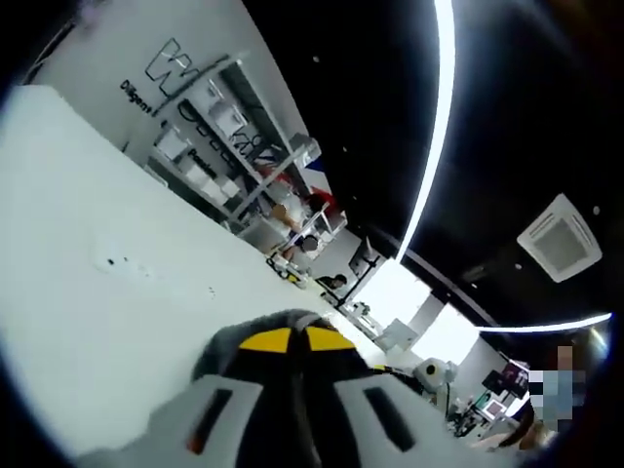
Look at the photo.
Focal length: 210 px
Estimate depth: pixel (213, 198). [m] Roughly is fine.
2.1 m
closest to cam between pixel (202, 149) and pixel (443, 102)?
pixel (443, 102)
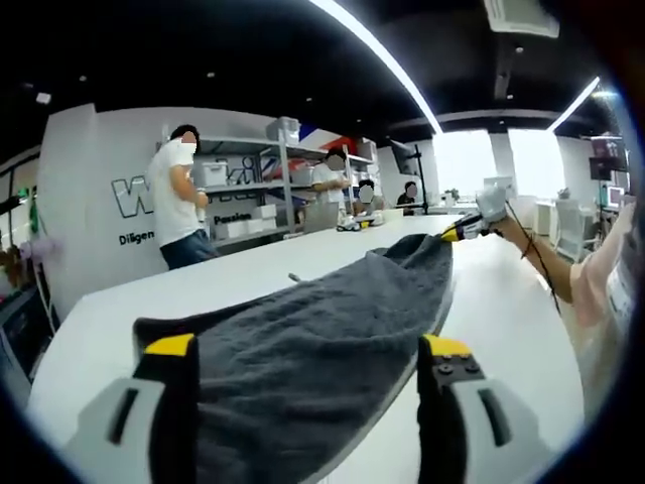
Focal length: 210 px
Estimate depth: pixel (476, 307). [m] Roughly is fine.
0.3 m
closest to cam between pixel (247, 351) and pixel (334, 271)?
pixel (247, 351)
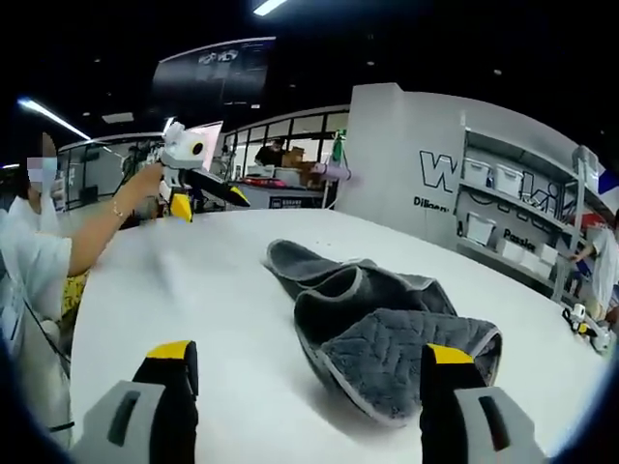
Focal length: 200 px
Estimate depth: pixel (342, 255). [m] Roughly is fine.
0.5 m
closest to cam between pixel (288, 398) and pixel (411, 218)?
pixel (288, 398)
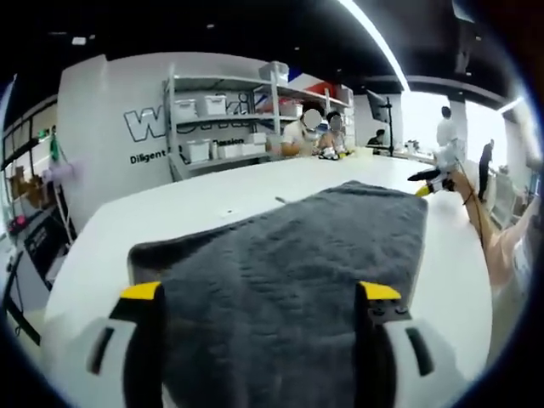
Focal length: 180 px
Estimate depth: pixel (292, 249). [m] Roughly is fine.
0.3 m
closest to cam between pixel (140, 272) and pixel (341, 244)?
pixel (140, 272)
